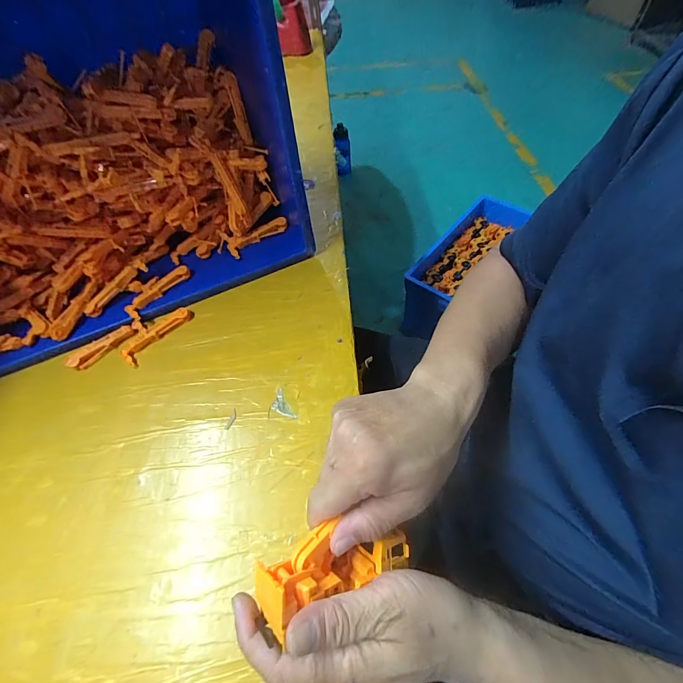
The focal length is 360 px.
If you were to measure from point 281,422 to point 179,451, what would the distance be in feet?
0.370

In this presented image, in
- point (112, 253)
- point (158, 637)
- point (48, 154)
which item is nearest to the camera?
point (158, 637)

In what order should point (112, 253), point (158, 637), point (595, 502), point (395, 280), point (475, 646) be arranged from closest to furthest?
point (475, 646) < point (595, 502) < point (158, 637) < point (112, 253) < point (395, 280)

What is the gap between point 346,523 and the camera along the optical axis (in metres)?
0.225

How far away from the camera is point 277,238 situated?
549mm

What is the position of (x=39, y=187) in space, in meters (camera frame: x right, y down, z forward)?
(-0.366, -0.186, 0.438)

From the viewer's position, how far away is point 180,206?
476 mm

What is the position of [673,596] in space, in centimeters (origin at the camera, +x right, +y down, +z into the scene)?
(20.2, 15.5, 21.1)

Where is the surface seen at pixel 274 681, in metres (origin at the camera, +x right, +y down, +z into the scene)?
(-0.036, 0.186, 0.191)

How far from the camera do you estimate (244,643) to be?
0.656ft

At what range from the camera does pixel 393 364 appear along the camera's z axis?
1.742 ft

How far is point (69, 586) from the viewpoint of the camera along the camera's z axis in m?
0.323

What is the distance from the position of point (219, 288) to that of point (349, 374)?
23.5 centimetres

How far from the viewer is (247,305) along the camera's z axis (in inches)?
19.66

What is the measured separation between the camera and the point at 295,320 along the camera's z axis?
0.474 meters

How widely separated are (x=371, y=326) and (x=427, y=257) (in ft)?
1.069

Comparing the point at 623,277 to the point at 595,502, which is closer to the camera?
the point at 623,277

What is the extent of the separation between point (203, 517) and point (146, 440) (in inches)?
4.47

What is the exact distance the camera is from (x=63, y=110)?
0.425 meters

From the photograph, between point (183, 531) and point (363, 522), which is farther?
point (183, 531)

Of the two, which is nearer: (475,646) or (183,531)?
(475,646)

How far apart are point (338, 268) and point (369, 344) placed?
5.14 inches

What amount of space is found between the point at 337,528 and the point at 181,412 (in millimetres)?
263
